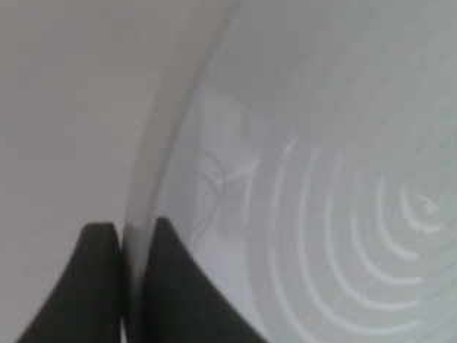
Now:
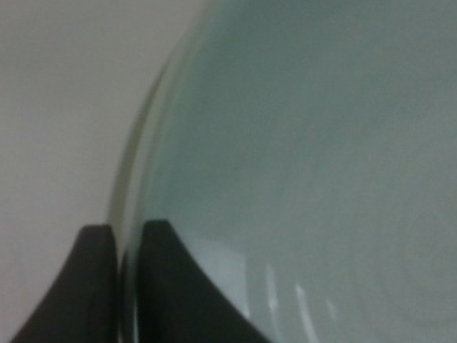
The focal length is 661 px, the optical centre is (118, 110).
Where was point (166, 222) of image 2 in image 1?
on the gripper
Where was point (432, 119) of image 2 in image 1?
out of view
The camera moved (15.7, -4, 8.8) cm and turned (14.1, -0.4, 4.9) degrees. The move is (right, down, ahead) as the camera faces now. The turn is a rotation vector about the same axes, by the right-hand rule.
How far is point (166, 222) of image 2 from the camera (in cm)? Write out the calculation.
In image 1: it moves with the camera, so can't triangulate
Depth ≈ 11.6 cm
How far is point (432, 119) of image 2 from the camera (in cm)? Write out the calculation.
In image 1: out of view, so can't triangulate
Depth ≈ 14.4 cm
